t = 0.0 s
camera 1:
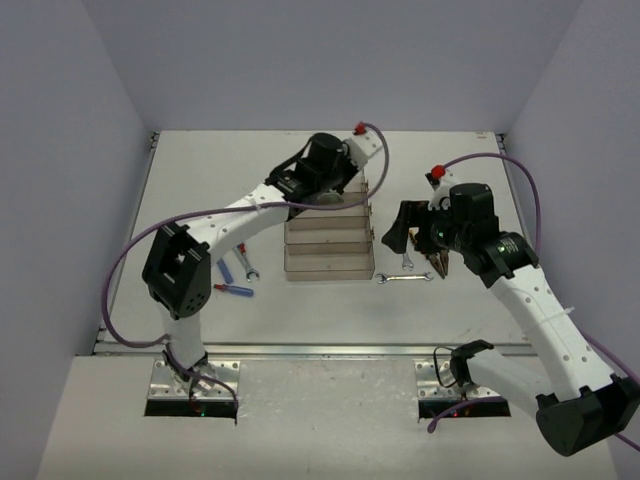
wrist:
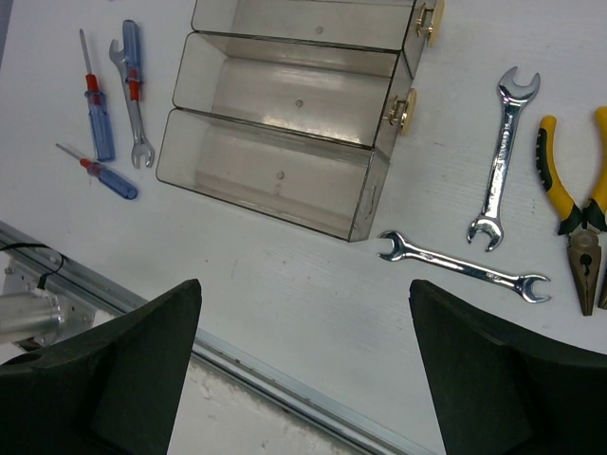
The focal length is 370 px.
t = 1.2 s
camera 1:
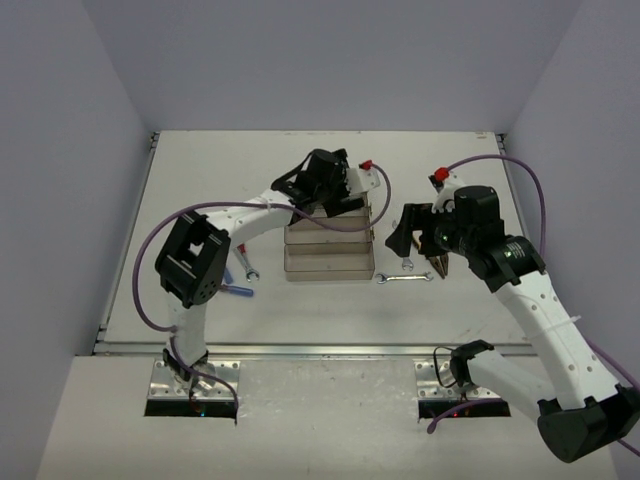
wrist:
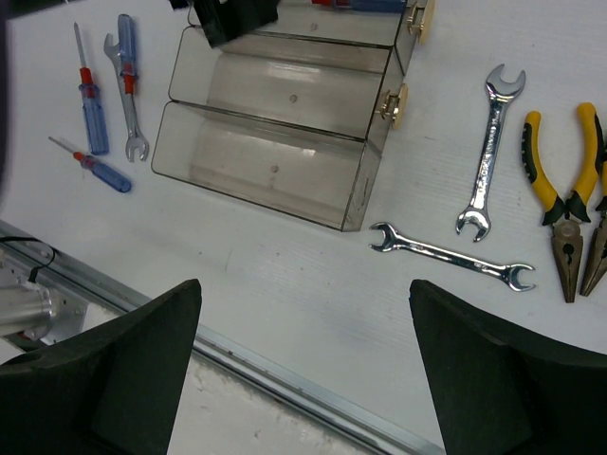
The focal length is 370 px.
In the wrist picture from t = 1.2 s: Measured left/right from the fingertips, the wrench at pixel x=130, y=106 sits 23 centimeters left.
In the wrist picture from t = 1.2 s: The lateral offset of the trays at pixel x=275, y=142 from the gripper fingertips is 3 centimeters left.
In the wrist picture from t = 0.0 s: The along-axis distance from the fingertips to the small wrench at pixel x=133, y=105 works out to 36 centimeters.
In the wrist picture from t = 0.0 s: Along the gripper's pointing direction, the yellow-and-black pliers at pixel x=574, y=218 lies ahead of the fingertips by 12 centimeters.
